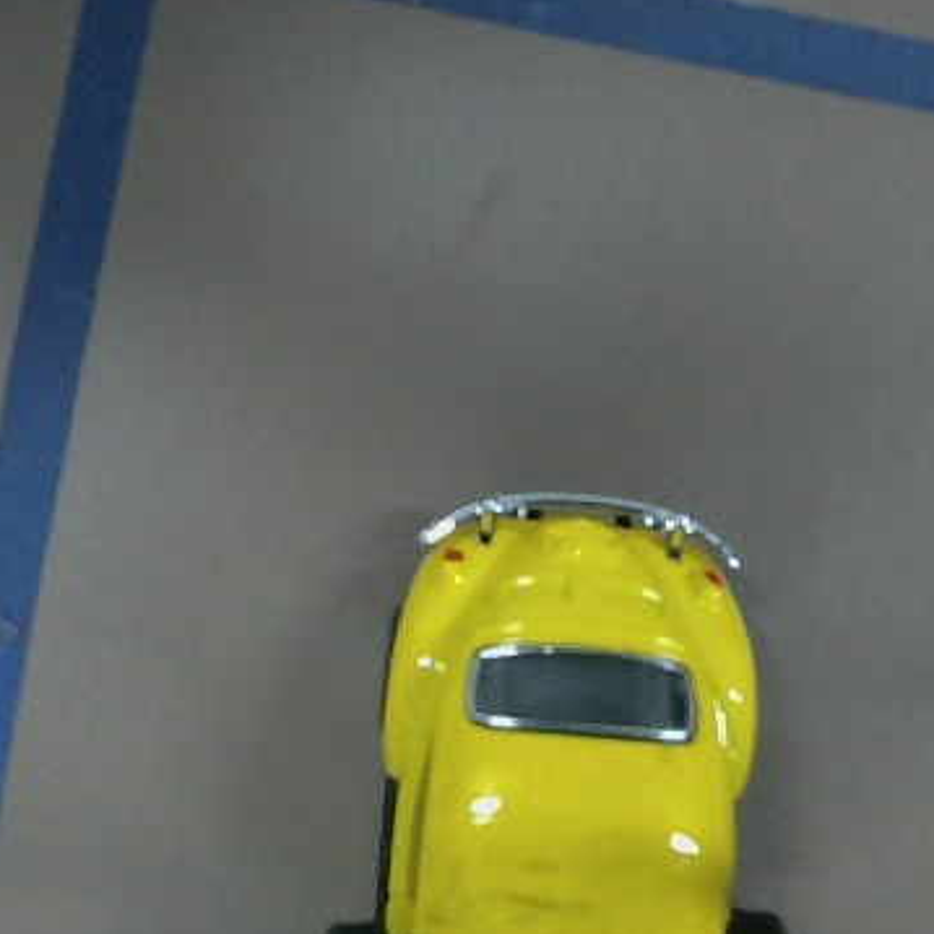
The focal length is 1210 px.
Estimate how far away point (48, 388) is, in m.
0.17
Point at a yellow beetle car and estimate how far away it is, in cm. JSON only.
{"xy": [573, 669], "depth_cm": 14.4}
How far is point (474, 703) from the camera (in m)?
0.14
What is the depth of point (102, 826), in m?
0.17
